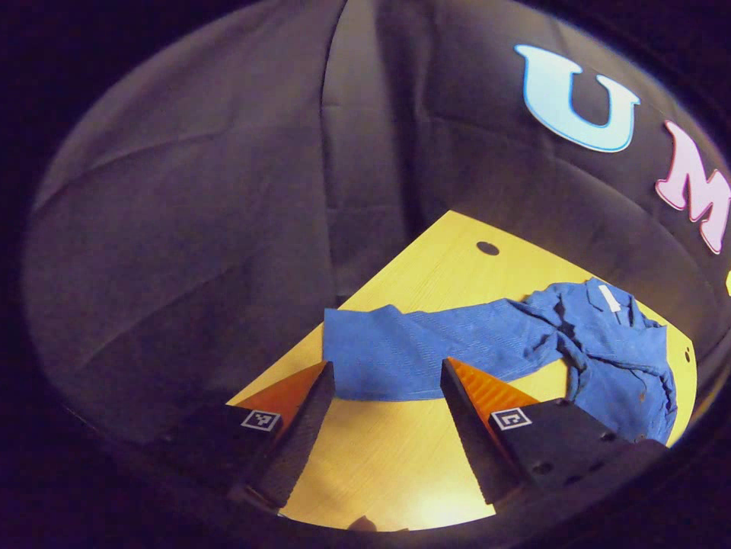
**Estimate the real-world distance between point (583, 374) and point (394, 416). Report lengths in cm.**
About 27.0cm, straight-line.

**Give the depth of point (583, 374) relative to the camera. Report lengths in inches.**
8.0in, roughly.

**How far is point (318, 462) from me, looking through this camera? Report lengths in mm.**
Somewhere near 165mm.

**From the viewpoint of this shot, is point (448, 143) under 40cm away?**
nope

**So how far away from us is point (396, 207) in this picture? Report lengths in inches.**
28.3in or so.

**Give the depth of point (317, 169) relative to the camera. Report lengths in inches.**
22.8in or so.

